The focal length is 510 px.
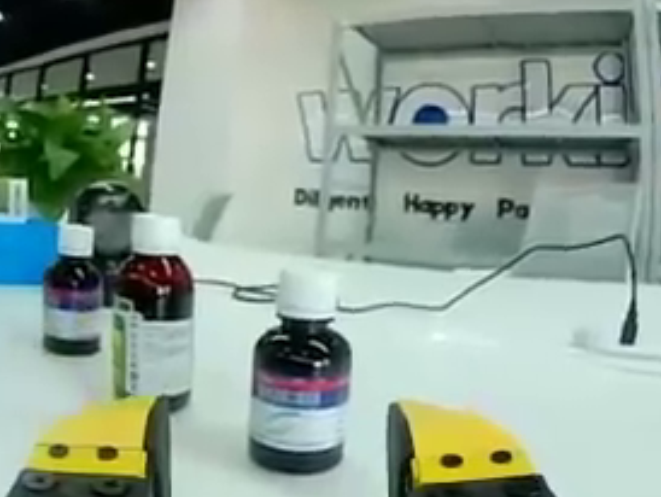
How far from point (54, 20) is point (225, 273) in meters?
5.034

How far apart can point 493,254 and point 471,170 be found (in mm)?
471

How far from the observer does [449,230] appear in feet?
9.030

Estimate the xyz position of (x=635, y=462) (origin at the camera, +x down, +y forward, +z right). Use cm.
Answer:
(12.3, 22.4, 16.4)

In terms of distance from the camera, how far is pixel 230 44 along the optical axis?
3.154m

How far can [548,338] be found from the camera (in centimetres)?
51.7

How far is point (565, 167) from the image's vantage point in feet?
8.044

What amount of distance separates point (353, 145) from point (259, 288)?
2.308 metres

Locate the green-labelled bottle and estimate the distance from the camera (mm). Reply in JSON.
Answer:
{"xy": [155, 312], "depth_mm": 267}

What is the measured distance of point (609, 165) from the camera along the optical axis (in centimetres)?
234.5

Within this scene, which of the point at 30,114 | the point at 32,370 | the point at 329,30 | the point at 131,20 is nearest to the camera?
the point at 32,370

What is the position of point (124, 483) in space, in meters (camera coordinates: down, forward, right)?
(0.040, 0.073, -0.032)

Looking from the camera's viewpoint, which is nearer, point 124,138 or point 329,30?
point 124,138

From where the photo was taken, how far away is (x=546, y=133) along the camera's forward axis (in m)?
2.035

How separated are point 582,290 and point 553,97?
197.4cm

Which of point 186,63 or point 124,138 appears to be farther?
point 186,63

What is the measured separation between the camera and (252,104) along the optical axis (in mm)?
3255

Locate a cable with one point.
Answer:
(630, 293)

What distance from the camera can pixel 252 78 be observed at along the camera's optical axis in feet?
10.586
